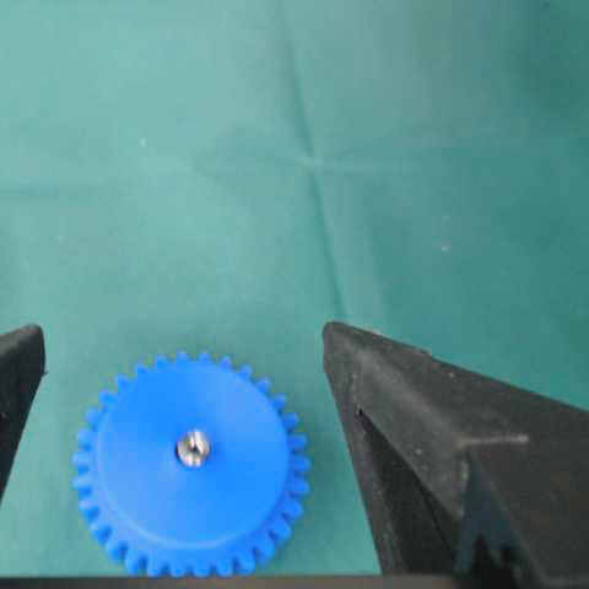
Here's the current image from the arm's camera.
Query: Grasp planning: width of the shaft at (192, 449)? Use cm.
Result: 1.3 centimetres
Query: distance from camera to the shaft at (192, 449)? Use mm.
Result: 291 millimetres
